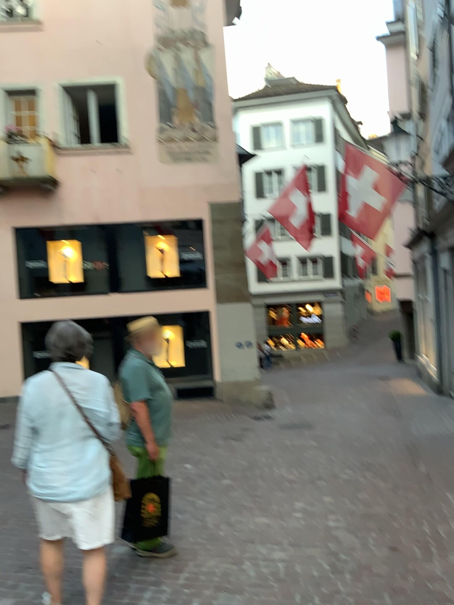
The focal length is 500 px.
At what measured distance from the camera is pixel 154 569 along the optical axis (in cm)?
348

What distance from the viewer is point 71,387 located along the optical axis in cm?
262

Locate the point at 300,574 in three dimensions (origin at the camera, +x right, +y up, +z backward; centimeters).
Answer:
(50, -187, -339)

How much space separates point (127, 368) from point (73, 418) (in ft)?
3.81

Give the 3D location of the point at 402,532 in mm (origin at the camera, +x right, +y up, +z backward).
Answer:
(1432, -1920, -4105)

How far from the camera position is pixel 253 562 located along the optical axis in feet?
11.7

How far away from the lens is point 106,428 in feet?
8.83

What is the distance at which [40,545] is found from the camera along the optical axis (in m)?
2.81

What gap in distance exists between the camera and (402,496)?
4.89 metres

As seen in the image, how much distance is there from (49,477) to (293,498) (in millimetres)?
3004

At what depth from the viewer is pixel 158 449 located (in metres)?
3.70

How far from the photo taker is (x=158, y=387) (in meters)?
3.76

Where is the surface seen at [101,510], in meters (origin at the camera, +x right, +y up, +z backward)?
(-0.65, -1.13, -2.66)

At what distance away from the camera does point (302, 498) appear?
492 cm
